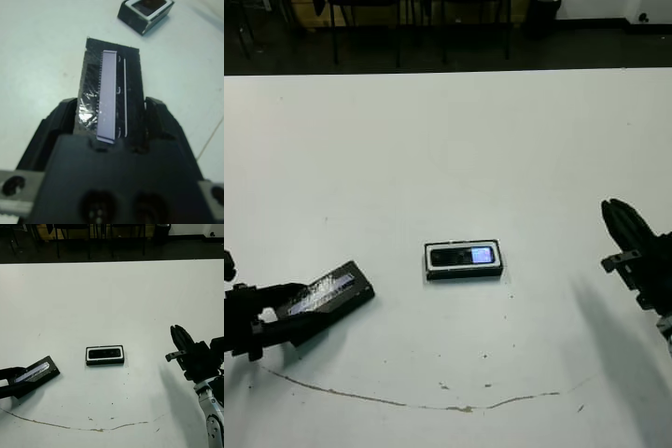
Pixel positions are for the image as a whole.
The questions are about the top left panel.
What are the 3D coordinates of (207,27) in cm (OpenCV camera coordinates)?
(19.0, -16.8, 27.4)

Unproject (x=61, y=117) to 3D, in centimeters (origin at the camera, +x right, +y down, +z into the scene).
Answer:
(-3.1, 0.3, 8.5)

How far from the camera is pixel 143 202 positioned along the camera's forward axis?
44 millimetres

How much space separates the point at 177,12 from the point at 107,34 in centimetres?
17.1

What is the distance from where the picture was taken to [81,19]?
0.192 m

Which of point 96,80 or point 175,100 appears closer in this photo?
point 96,80

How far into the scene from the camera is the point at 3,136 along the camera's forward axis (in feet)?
0.355

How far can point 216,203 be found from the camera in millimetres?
51

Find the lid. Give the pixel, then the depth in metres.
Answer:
(110, 97), 0.114 metres

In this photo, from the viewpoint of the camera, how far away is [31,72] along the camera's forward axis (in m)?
0.139

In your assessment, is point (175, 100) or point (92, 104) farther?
point (175, 100)

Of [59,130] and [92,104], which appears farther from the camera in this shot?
[92,104]

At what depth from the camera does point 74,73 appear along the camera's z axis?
15.4 centimetres

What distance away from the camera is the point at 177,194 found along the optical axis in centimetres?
4.5

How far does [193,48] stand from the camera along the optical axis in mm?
233

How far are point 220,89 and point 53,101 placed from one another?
0.770 feet

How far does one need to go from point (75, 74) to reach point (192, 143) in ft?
0.504

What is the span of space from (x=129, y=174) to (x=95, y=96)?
0.076 meters
